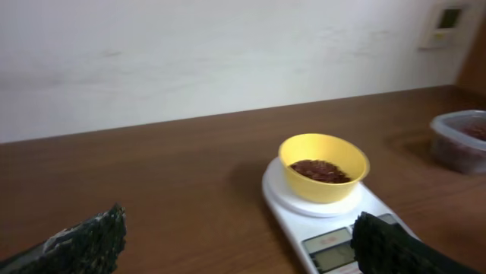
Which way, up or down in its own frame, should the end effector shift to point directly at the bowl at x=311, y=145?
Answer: down
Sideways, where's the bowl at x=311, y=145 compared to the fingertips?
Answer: right 11.0 cm
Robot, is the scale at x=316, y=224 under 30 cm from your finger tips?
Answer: yep
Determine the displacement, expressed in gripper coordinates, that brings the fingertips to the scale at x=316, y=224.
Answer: right 9.5 cm / down 17.0 cm / forward 16.8 cm
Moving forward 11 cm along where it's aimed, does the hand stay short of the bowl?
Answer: yep
